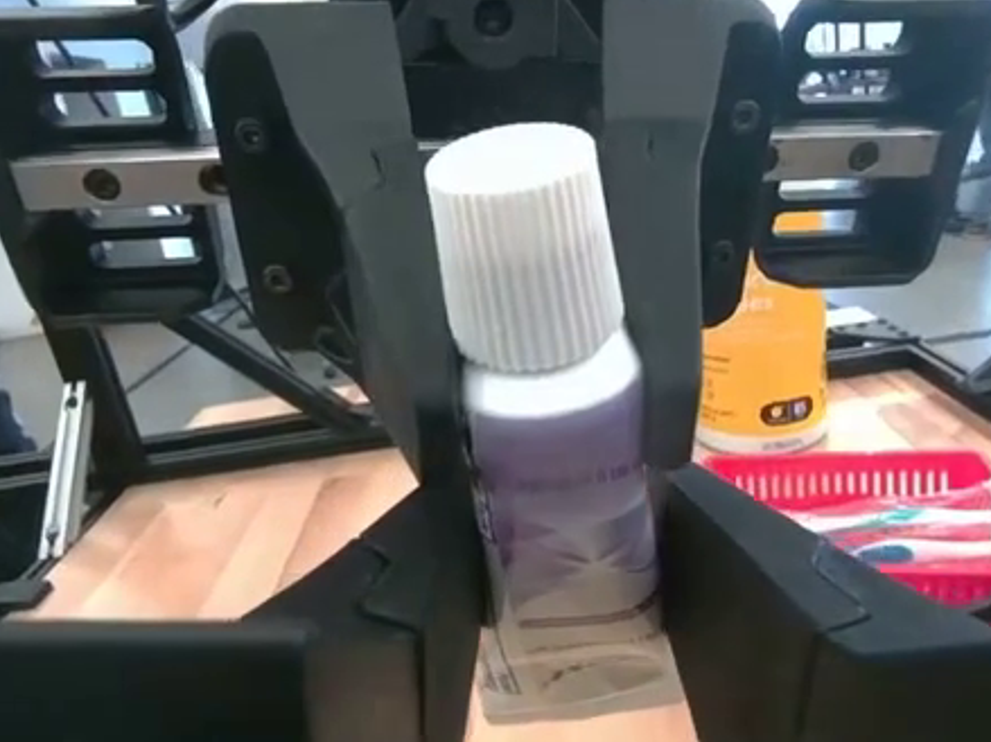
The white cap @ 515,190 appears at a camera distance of 0.065 m.
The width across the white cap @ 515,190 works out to 0.016 m.
